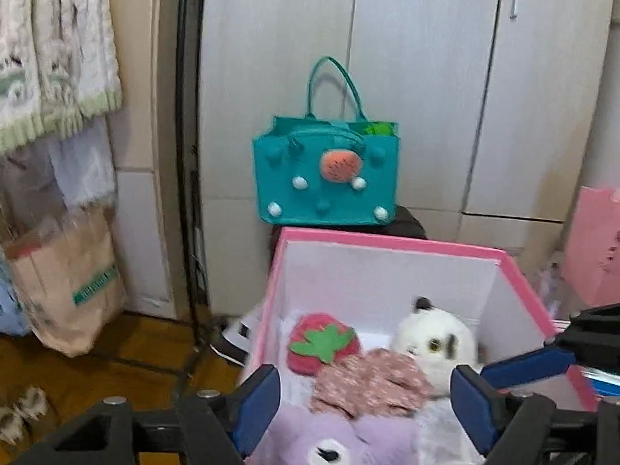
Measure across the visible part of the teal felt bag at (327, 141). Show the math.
Real size ≈ 29.1 cm
Edge pixels: (253, 141), (398, 141)
Size in the image = 398 - 253 = 145 px
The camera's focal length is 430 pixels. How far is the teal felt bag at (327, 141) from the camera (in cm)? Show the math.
Distance from the camera = focal length × real size / size in the image = 430 × 29.1 / 145 = 86.3 cm
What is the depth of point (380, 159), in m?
0.86
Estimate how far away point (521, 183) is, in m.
1.12
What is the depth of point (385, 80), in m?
0.95
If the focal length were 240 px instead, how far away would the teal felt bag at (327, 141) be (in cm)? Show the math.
Distance from the camera = focal length × real size / size in the image = 240 × 29.1 / 145 = 48.2 cm
